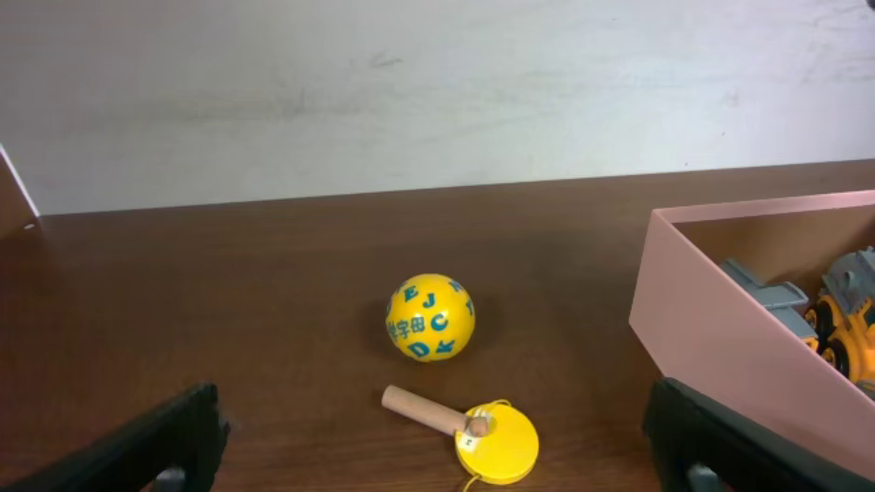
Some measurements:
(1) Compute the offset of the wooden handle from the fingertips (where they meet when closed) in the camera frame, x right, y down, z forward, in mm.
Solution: -23, 67, 192
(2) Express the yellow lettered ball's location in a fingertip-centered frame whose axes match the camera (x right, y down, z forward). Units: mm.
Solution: -6, 11, 225
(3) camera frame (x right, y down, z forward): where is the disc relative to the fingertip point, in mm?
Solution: 36, 87, 161
